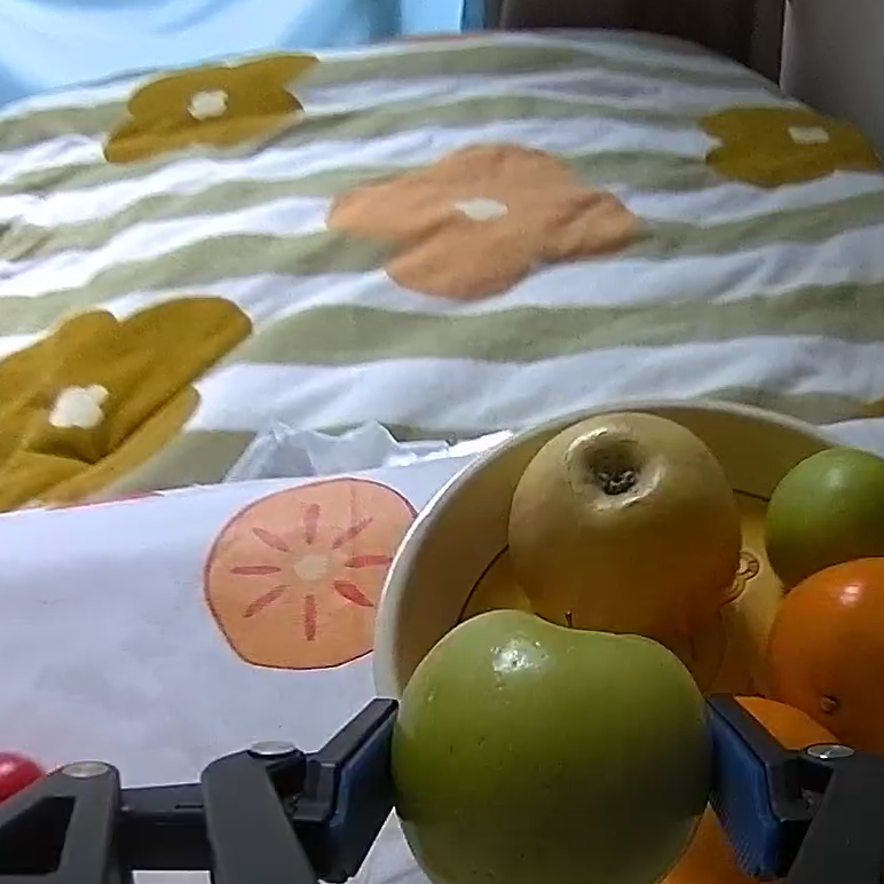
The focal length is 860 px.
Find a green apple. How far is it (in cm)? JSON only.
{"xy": [552, 759], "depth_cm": 11.5}
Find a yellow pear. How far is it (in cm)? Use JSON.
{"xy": [622, 511], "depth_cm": 24.0}
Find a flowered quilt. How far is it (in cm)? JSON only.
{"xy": [100, 289], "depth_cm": 70.9}
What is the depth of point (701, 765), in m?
0.125
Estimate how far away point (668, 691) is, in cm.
12.4
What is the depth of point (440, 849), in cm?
12.0
